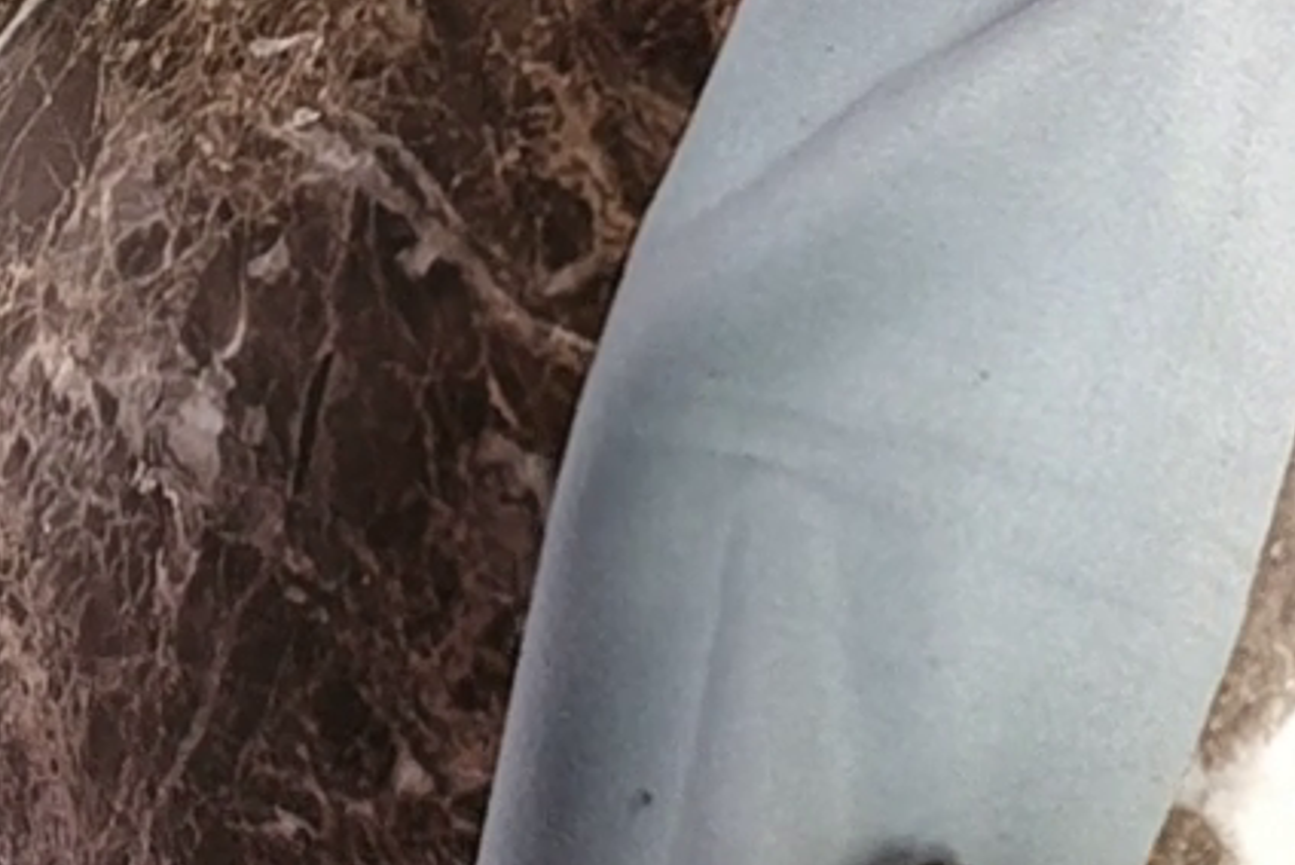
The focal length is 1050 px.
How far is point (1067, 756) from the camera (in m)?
0.094
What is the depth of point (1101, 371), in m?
0.095
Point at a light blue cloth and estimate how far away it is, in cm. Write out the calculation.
Location: (923, 469)
Endpoints: (599, 348), (1262, 543)
Apparent span = sqrt((1262 - 599)**2 + (543 - 348)**2) = 691 px
Actual span ~ 7.0 cm
Depth = focal length * actual span / apparent span = 1050 * 7.0 / 691 = 10.6 cm
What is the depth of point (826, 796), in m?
0.098
